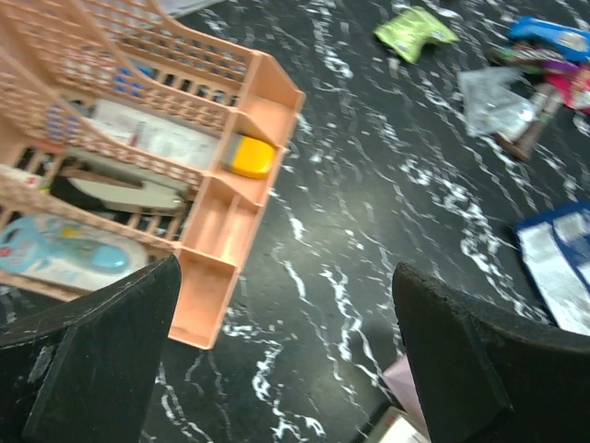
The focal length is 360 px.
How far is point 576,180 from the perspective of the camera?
1.726 ft

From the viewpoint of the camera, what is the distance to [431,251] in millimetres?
475

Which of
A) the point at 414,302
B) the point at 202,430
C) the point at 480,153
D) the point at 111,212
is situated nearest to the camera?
the point at 414,302

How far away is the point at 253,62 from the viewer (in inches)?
16.44

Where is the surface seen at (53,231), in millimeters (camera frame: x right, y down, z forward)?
(-269, 8, 411)

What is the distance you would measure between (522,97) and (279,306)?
1.591ft

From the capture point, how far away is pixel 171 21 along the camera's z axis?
41.2cm

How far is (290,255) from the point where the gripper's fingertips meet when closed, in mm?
306

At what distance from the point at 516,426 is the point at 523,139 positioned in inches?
21.84

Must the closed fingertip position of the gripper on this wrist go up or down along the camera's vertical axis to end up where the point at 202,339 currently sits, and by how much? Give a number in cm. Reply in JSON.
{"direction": "down", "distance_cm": 9.8}

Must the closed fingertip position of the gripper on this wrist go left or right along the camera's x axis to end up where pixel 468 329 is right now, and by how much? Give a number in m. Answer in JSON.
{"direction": "right", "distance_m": 0.045}

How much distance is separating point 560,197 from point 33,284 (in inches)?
26.48

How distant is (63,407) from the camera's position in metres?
0.07

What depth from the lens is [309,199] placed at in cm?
47.5

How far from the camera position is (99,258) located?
386mm

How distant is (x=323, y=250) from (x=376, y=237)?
0.07 m

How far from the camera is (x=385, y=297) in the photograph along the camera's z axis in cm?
45.4

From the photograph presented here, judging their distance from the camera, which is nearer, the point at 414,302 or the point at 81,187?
the point at 414,302

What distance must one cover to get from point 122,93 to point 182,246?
0.731ft

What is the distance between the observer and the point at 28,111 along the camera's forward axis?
14.26 inches

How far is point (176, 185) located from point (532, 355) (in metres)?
0.40

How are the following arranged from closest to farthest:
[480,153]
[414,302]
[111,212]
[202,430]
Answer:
[414,302]
[202,430]
[111,212]
[480,153]

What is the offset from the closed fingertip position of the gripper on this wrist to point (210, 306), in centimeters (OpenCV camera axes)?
(-8.9, 7.8, 27.3)

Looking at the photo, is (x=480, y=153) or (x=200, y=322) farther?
(x=480, y=153)

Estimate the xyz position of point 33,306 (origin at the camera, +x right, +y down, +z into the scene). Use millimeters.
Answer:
(-290, 95, 408)

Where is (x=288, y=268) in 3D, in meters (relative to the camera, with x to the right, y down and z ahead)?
(0.000, 0.055, 0.450)
